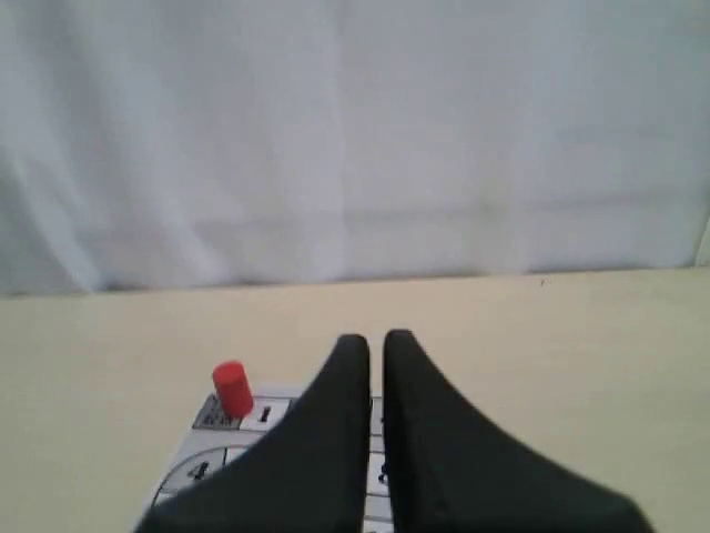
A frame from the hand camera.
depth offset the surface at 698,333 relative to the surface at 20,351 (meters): -0.121
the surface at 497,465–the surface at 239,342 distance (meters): 0.675
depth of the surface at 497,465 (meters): 0.065
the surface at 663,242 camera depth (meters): 0.733
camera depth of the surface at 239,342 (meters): 0.711
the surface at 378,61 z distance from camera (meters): 0.640
